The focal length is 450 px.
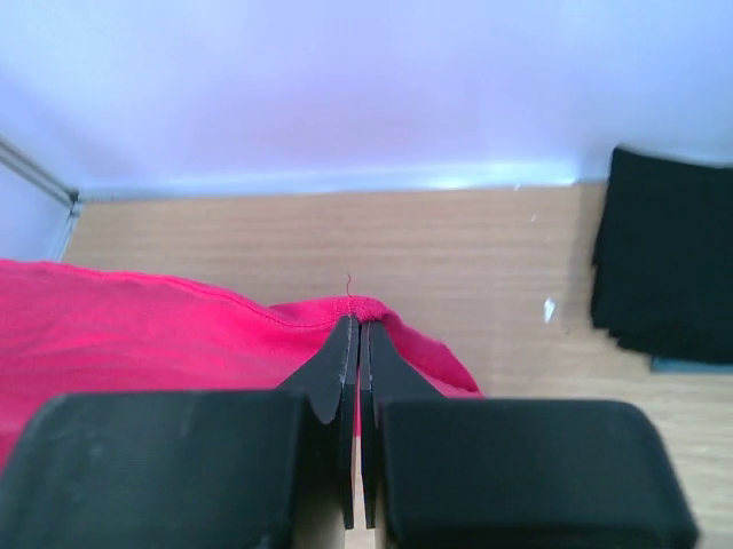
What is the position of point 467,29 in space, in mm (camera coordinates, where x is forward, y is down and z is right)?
(462, -254, 103)

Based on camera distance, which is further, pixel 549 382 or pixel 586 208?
pixel 586 208

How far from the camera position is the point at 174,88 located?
591 millimetres

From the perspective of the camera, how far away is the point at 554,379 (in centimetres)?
53.0

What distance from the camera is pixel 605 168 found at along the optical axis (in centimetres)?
62.2

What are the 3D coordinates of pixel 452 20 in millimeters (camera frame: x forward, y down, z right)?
(454, -260, 87)

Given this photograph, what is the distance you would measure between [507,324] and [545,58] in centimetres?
31.0

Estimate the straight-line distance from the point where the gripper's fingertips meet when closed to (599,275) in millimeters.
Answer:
429

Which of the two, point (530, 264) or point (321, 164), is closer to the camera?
point (530, 264)

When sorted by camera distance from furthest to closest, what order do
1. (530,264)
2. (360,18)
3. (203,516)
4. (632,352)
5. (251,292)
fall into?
(251,292) → (530,264) → (632,352) → (360,18) → (203,516)

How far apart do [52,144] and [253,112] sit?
1.289 feet

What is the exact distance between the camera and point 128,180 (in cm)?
81.6

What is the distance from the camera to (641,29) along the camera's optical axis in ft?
1.44

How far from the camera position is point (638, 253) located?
1.585 feet

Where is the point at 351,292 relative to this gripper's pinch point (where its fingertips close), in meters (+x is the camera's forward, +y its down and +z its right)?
(0.485, 0.008, -0.021)

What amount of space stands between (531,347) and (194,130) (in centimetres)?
56.4

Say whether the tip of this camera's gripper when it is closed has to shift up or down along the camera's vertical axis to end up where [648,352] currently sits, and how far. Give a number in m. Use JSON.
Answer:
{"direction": "down", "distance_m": 0.070}

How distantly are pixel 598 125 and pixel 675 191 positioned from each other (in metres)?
0.12

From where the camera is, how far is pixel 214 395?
3.5 centimetres

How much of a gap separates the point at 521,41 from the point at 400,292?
13.01 inches

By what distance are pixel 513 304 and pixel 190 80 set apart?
19.94 inches

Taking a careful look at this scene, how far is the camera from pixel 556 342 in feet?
1.79

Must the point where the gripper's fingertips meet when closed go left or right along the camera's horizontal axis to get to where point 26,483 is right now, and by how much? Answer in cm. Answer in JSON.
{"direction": "left", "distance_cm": 2.1}

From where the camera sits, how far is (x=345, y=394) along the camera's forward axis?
8.2cm

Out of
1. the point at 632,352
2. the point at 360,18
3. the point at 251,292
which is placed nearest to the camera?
the point at 360,18

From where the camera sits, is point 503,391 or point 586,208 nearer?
point 503,391

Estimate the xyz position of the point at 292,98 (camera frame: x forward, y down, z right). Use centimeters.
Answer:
(58.3, -22.9, -9.9)
